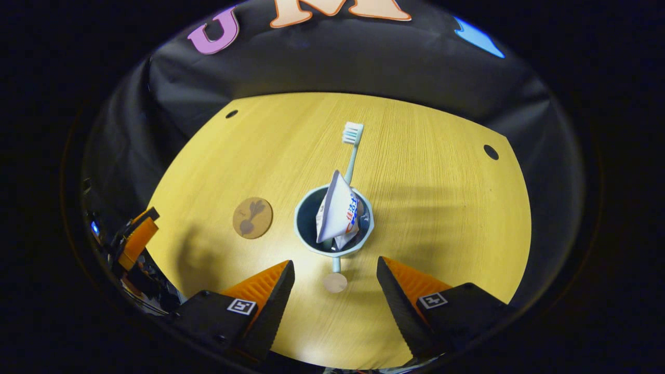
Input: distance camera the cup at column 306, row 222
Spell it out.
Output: Eighteen centimetres.
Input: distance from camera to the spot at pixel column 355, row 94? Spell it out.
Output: Forty-three centimetres.
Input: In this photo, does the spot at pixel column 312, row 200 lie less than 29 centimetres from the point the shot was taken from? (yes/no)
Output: Yes.
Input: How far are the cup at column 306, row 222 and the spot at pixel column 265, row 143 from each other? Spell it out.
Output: Twenty-eight centimetres.
